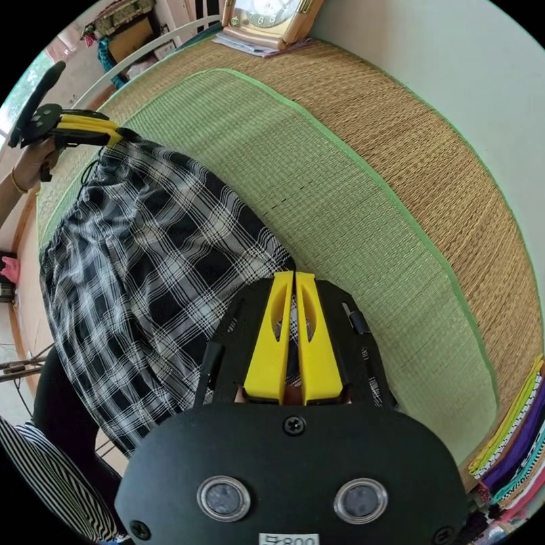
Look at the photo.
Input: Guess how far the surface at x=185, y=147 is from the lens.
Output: 218 mm
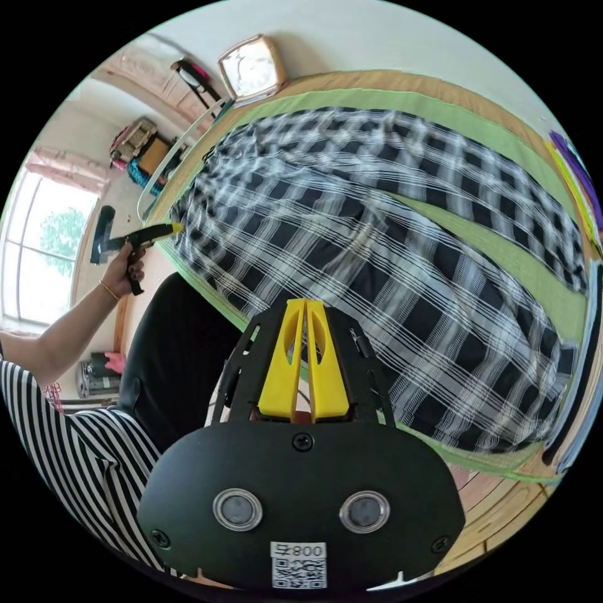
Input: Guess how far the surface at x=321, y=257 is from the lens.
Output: 224 mm
